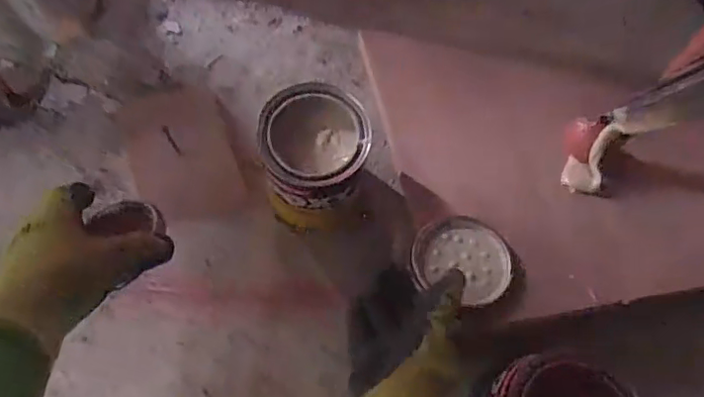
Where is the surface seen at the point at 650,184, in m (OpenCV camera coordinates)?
(0.298, -0.014, 0.582)

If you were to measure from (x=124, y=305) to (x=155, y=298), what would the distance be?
3.1 centimetres

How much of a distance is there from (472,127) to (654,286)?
0.837 feet

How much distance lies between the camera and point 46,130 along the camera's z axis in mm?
620

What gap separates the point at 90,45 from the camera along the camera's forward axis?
2.127ft

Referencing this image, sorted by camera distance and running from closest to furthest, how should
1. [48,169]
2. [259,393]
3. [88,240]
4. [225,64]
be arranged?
1. [88,240]
2. [259,393]
3. [48,169]
4. [225,64]

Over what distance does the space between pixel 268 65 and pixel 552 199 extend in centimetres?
36.2

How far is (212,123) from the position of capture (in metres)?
0.652

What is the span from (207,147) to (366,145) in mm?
222

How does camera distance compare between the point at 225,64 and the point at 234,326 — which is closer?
the point at 234,326

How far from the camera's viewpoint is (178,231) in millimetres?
611

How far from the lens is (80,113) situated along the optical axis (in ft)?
2.090

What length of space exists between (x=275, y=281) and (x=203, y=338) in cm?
9.5

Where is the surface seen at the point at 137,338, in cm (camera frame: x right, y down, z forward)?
(-21.8, 14.2, 56.5)

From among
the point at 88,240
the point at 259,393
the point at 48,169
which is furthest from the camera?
the point at 48,169

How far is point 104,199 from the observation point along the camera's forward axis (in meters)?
0.602

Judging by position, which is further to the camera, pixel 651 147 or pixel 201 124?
pixel 201 124

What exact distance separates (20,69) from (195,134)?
0.682 ft

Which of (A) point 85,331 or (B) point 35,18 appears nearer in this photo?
(A) point 85,331

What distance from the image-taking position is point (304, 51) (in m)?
0.698

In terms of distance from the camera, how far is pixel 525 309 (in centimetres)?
62.7

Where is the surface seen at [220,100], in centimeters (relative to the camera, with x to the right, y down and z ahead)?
(-15.5, -11.5, 66.1)

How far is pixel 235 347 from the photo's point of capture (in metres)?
0.560
